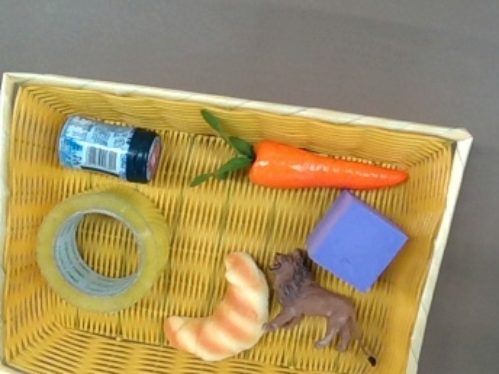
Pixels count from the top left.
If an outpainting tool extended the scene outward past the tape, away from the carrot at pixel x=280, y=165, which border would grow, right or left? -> left
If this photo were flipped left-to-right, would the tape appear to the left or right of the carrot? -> right
